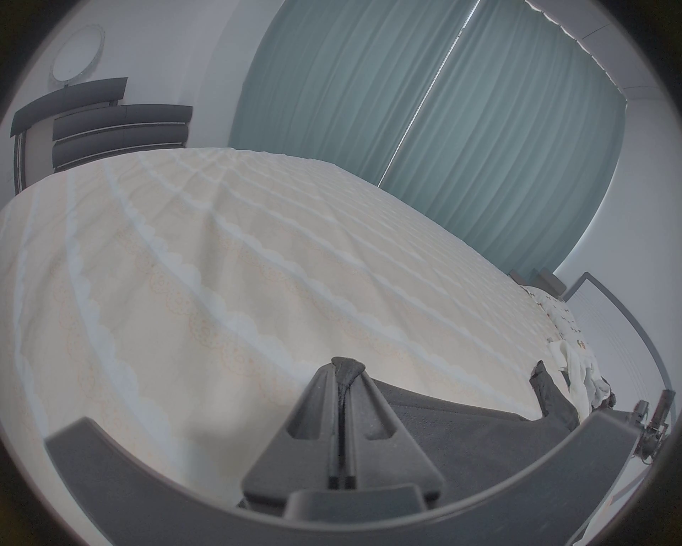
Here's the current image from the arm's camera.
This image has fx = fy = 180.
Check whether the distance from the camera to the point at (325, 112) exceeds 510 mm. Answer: yes
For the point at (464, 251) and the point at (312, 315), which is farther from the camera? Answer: the point at (464, 251)
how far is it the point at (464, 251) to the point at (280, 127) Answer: 1682 mm
